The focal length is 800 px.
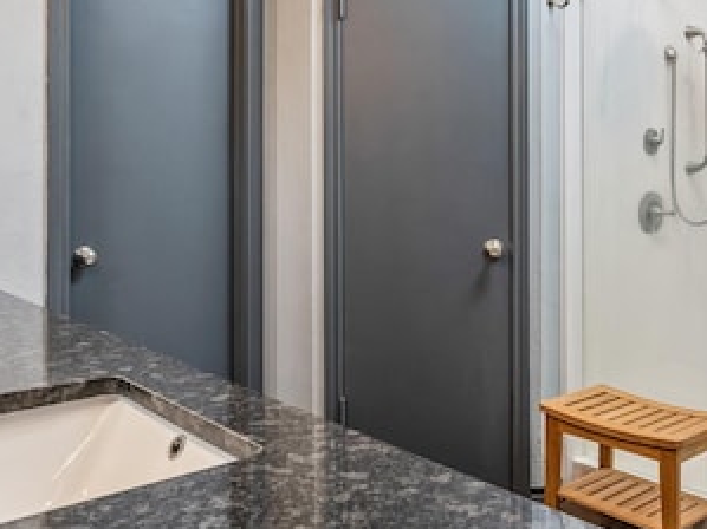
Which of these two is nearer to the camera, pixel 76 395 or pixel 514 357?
pixel 76 395

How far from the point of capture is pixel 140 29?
8.88 ft

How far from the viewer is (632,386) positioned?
262 cm

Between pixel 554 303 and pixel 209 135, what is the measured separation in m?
1.33

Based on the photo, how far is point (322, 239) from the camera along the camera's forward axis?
2711 mm

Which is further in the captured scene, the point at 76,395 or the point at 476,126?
the point at 476,126

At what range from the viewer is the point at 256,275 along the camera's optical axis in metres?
2.91

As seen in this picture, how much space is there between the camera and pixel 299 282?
2790 millimetres

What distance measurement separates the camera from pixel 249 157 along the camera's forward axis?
2.86 meters

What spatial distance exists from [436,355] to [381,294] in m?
0.27

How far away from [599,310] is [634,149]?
57 centimetres

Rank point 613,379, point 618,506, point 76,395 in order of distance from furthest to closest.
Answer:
point 613,379 → point 618,506 → point 76,395

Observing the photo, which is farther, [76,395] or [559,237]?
[559,237]

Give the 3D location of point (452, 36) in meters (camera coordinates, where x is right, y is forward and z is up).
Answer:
(0.33, 2.57, 0.75)

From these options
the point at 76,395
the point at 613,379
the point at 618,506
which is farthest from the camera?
the point at 613,379

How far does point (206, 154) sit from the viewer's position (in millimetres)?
2862

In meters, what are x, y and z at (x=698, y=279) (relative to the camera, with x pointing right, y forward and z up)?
(1.15, 2.55, -0.05)

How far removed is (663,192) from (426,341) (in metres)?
0.95

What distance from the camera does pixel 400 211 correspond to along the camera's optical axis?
2657 mm

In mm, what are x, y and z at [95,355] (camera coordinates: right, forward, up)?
(-384, 1304, -133)

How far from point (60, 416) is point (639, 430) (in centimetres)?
156

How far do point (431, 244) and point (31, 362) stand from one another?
1578mm

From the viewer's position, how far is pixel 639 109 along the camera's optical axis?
8.48 ft
